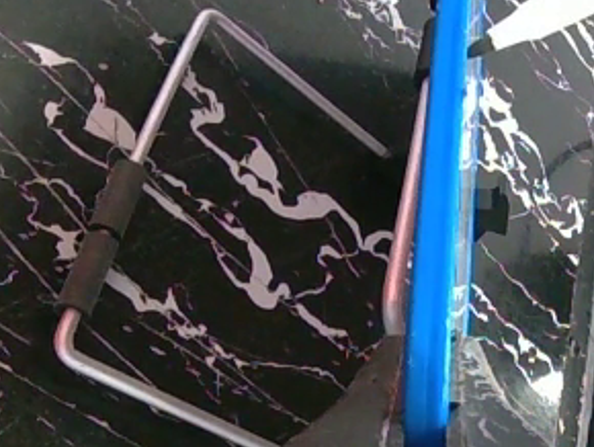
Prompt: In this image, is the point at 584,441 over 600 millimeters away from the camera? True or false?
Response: false

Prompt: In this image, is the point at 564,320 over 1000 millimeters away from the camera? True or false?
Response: false

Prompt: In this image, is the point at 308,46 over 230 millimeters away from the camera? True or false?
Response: true

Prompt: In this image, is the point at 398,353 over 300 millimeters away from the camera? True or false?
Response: false

